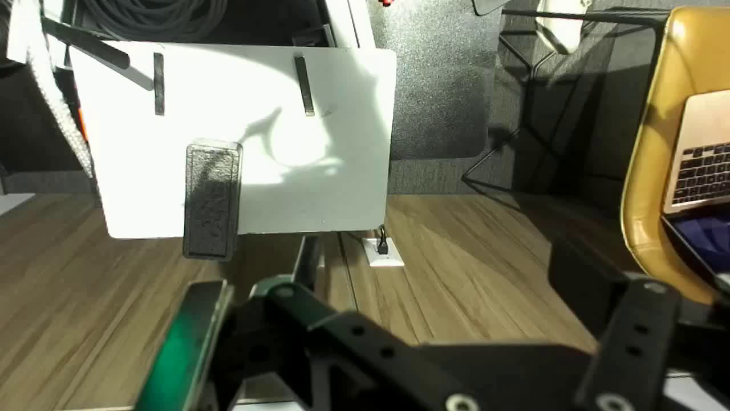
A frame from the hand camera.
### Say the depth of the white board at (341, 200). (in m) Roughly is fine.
It's roughly 0.46 m from the lens.

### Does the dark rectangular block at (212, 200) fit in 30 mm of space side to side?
No

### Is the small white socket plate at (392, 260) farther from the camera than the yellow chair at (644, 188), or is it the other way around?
It would be the small white socket plate.

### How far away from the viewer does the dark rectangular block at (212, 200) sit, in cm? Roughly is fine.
Approximately 43 cm.

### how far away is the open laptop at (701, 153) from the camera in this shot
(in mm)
Somewhere near 699 mm.

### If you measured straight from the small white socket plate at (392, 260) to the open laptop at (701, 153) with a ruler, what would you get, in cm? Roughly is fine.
~61 cm

